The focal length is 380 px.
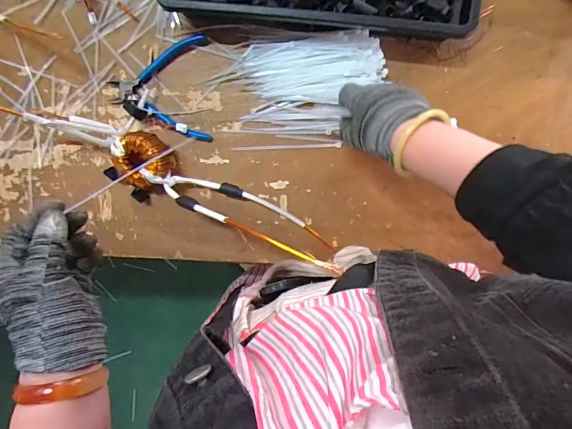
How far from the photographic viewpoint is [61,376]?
273 mm

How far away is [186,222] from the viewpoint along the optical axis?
1.746 ft

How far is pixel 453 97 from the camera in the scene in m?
0.49

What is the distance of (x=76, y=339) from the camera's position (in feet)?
0.93

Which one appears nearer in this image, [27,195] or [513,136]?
[513,136]

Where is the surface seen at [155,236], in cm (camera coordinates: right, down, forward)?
(-18.4, 3.0, 53.8)

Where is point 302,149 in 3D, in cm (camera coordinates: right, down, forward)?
(2.2, -8.7, 51.4)

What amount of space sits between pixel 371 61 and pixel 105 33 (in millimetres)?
363

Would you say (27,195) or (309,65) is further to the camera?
(27,195)

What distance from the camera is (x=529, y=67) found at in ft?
1.58

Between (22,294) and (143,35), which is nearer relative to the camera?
(22,294)

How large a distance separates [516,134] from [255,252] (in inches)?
14.76

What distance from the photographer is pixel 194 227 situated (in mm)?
533

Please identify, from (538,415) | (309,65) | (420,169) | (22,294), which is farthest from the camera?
(309,65)

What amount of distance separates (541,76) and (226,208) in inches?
17.30

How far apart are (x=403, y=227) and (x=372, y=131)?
17.7cm

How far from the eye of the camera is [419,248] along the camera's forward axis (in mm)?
513

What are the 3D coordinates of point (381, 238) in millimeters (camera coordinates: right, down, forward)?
(129, 33, 517)

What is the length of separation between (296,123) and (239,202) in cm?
13.1

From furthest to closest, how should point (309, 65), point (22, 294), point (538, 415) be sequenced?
point (309, 65) → point (22, 294) → point (538, 415)

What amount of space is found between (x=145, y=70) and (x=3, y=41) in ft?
0.66

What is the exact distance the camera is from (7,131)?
54.5 centimetres

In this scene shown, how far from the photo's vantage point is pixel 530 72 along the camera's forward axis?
0.48m
